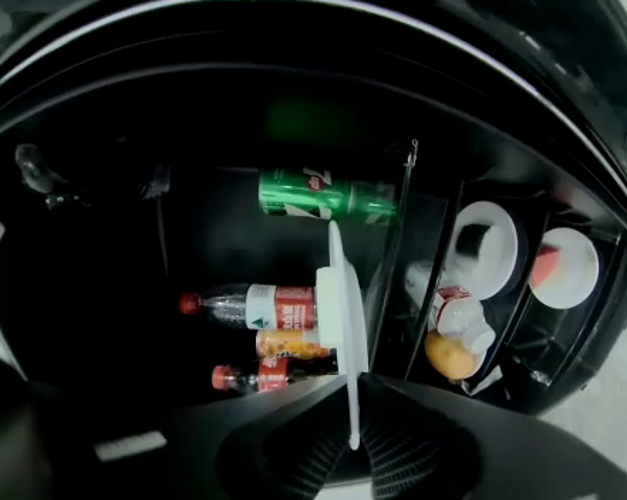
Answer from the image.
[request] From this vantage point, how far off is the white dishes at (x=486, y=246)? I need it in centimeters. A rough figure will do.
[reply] Approx. 24 centimeters.
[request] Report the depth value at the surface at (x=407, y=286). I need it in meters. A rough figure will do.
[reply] Approx. 0.35 meters.
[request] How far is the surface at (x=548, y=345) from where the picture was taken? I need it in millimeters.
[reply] Approx. 313 millimeters.
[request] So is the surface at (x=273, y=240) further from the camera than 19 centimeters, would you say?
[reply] Yes.
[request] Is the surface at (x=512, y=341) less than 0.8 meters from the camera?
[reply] Yes.
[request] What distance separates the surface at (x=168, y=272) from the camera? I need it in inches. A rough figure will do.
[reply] Approx. 15 inches.
